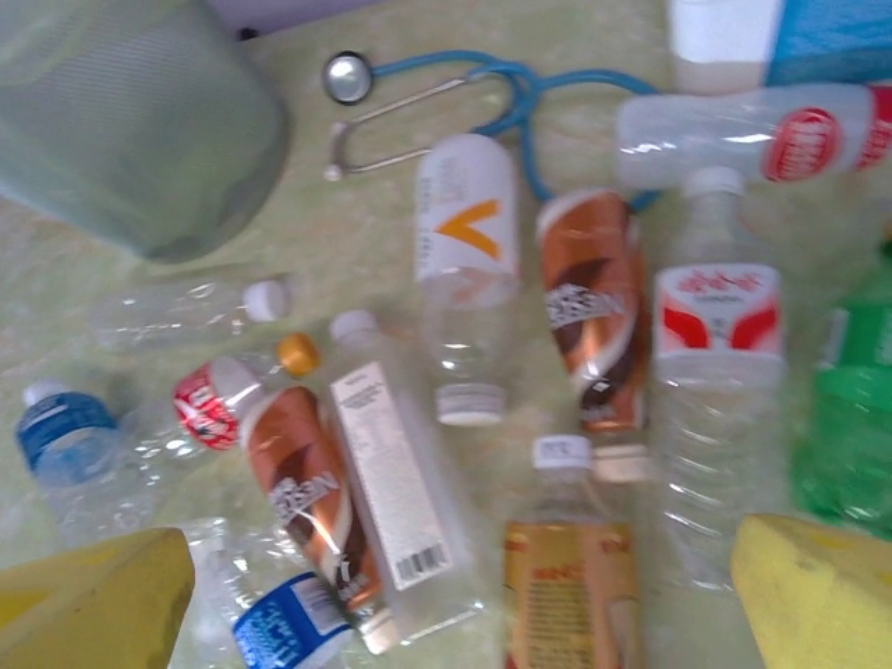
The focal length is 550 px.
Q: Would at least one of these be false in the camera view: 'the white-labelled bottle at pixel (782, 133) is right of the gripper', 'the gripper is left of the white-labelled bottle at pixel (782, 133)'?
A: no
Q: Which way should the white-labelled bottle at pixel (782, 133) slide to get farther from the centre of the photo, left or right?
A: right
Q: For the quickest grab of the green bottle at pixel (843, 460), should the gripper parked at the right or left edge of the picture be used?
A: right
